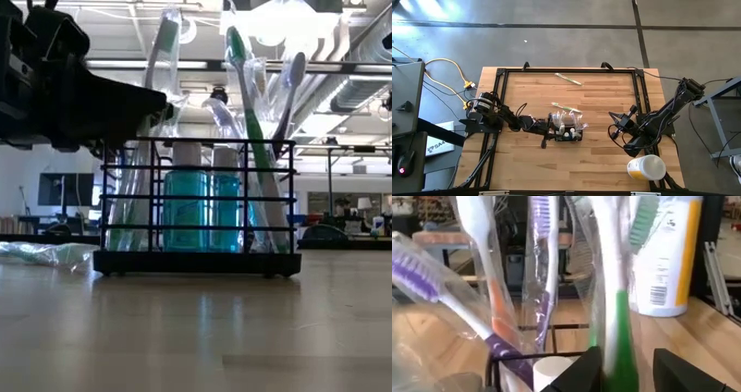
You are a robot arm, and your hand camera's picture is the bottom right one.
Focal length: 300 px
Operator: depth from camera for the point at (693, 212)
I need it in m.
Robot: 0.435 m.
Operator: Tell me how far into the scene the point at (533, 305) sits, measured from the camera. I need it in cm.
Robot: 19.6 cm.
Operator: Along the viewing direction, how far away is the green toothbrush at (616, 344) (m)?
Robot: 0.099 m.
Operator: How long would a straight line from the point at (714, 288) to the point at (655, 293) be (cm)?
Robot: 13.8 cm.
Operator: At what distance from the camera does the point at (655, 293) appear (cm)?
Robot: 47.3 cm.
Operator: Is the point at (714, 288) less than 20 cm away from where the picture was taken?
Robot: No.
